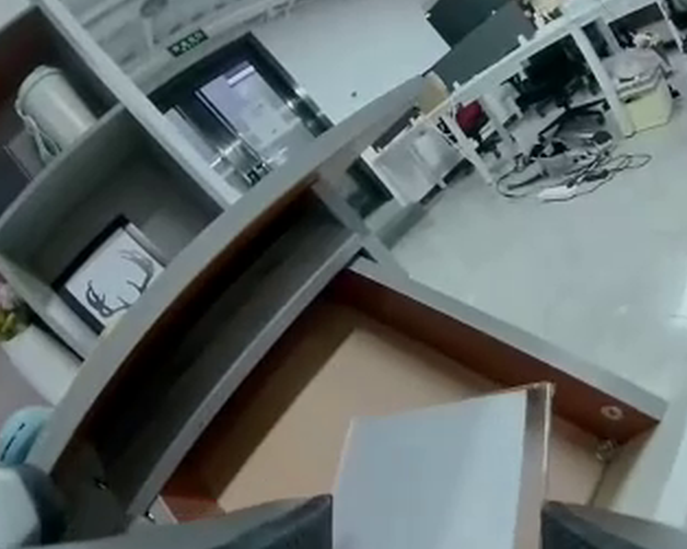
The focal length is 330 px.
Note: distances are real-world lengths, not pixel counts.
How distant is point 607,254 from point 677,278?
11.99 inches

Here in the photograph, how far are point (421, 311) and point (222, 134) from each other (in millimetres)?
3549

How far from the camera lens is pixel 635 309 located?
2.201 feet

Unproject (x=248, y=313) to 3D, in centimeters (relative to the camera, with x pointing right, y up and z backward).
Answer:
(-5.3, -2.1, -18.7)

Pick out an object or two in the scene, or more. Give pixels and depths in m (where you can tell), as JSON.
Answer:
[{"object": "brown drawer", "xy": [493, 340], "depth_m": 0.150}, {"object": "white-faced panel", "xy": [438, 515]}]

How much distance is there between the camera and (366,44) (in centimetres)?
364.1

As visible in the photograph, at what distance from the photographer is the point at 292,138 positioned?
3.401 metres

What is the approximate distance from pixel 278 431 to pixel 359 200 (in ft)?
11.472

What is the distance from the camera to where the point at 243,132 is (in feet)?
10.744

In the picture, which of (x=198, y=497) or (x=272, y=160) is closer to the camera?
(x=198, y=497)

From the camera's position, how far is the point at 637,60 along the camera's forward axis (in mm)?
1288

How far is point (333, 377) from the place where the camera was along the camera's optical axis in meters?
0.225

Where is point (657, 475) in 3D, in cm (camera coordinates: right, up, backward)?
(11.9, -7.5, -7.4)

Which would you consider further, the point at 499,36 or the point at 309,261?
the point at 499,36

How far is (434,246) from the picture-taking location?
230.3cm

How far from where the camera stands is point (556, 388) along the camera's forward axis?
136 millimetres

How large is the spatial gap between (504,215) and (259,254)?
1.942 metres

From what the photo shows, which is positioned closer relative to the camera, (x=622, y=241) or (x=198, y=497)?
(x=198, y=497)
